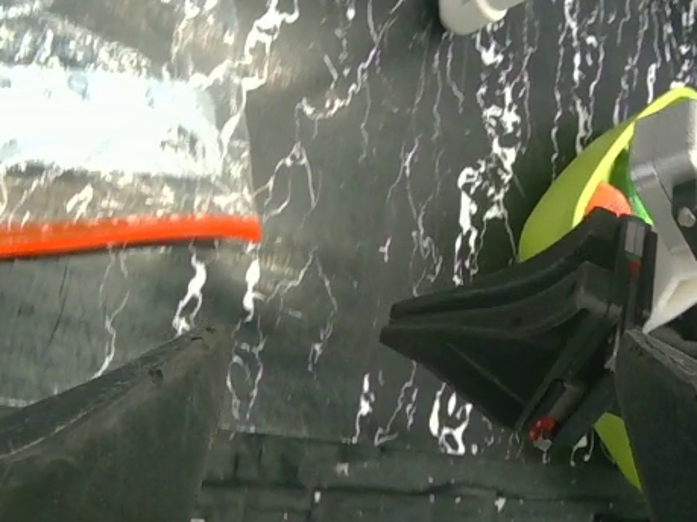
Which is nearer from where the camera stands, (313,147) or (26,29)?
(26,29)

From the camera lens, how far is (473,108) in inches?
20.20

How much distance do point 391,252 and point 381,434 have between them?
12.5cm

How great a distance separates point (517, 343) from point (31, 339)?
23.2 centimetres

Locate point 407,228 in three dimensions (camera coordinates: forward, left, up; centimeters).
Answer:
(46.9, -4.4, 2.3)

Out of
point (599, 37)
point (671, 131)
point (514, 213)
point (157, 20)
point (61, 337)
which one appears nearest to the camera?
point (671, 131)

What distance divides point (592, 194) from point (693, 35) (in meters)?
0.368

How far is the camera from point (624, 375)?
139 millimetres

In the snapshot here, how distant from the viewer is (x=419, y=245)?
0.475 meters

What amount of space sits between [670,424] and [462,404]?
386 millimetres

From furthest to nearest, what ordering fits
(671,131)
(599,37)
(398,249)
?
(599,37) → (398,249) → (671,131)

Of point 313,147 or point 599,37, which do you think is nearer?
point 313,147

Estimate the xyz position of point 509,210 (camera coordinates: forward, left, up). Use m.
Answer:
(0.531, -0.134, 0.042)

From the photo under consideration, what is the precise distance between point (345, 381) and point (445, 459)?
0.361ft

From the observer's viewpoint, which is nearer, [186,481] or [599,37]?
[186,481]

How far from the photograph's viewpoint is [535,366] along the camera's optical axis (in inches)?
10.70

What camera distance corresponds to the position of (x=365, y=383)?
0.441 m

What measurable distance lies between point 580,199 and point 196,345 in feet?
1.263

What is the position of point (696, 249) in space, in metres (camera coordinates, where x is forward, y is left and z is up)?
(0.213, -0.120, 0.004)

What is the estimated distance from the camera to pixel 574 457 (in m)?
0.560

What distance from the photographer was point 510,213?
53.0 centimetres

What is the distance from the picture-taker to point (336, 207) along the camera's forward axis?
1.434 ft

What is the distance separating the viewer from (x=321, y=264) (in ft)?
1.402
